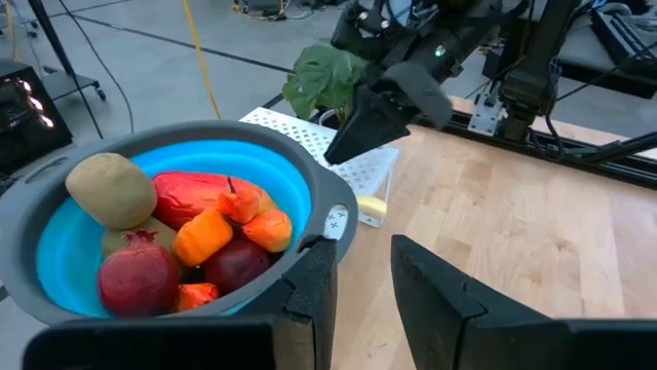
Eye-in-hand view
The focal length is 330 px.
Which is nearer in depth, pixel x=450, y=146 or the fruit seen at x=176, y=242?
Answer:
fruit seen at x=176, y=242
Which is nearer in depth, pixel x=584, y=61 or pixel x=377, y=97?
Answer:
pixel x=377, y=97
Which is nearer in depth, pixel x=35, y=270 or pixel x=153, y=39?
Answer:
pixel x=35, y=270
Which is nearer in depth, pixel x=237, y=26 or pixel x=179, y=291?
Answer:
pixel x=179, y=291
What's the length of the vector from pixel x=450, y=146 to the fruit seen at x=176, y=242, in inches?
Answer:
22.7
